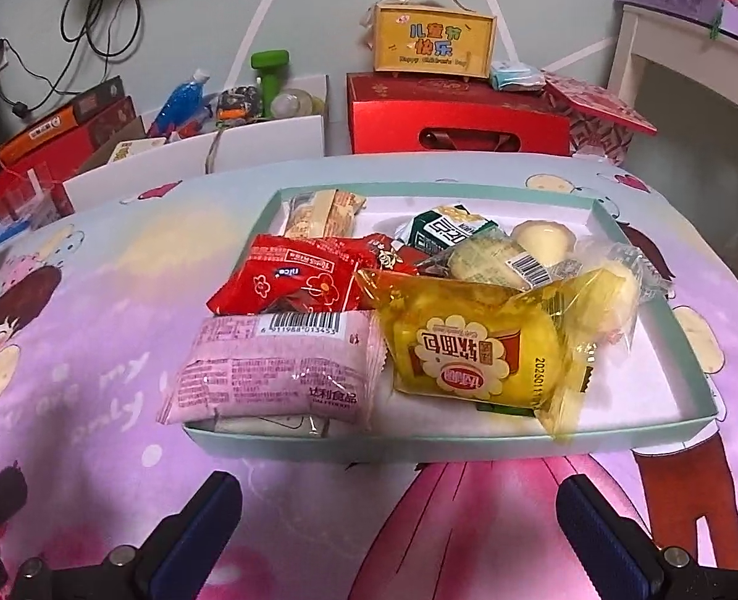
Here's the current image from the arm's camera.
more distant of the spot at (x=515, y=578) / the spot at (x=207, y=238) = The spot at (x=207, y=238)
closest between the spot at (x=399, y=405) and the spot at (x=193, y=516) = The spot at (x=193, y=516)
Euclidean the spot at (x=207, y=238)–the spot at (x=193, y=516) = 0.29 meters
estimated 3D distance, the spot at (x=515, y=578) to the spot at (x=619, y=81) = 0.87 meters
